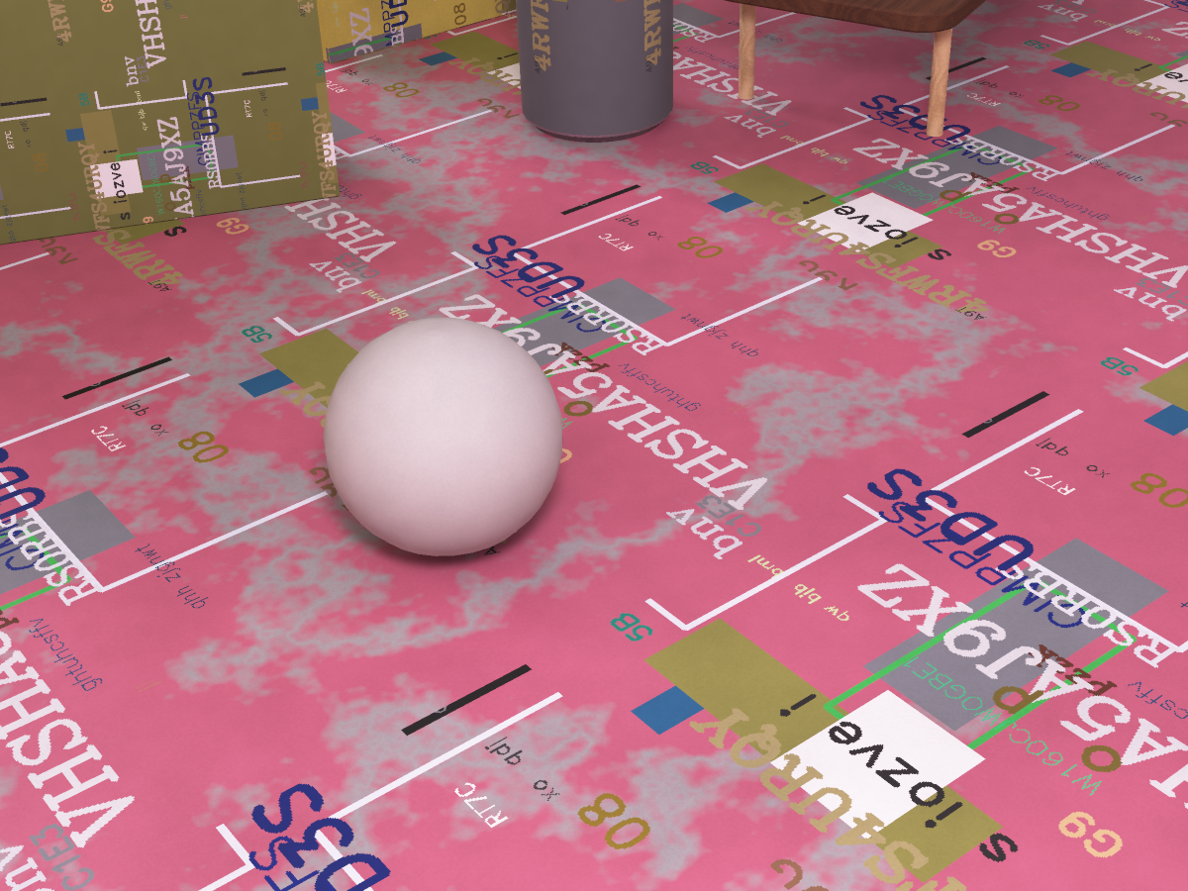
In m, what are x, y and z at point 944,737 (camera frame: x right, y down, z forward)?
(0.087, 0.072, 0.422)

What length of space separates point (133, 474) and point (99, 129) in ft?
0.593

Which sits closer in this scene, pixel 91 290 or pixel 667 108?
pixel 91 290

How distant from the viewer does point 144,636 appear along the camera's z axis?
18.23 inches

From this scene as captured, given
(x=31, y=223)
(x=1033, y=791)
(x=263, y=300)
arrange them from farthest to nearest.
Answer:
(x=31, y=223) > (x=263, y=300) > (x=1033, y=791)

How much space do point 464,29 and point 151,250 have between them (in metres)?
0.254

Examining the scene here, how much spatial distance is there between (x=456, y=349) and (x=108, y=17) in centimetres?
25.7

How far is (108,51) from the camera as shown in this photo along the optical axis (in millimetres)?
632

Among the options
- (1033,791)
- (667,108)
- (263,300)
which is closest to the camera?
(1033,791)

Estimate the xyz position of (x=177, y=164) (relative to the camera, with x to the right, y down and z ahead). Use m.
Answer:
(-0.161, -0.109, 0.663)

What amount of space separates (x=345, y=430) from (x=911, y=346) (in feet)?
0.702

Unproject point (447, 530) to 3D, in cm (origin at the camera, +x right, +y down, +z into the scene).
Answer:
(-3.9, 2.3, 45.8)

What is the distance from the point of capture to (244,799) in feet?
1.349

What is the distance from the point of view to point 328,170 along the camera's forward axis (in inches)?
26.80

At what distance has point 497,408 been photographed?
0.452 metres

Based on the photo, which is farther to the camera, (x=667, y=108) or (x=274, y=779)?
(x=667, y=108)

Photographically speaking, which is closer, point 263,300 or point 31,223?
point 263,300

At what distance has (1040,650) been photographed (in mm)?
448

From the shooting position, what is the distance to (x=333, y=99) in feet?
2.538

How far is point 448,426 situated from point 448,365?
1.7 cm

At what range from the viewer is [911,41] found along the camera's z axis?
2.670ft

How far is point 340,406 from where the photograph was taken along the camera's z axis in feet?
1.511

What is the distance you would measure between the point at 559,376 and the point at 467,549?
113 millimetres
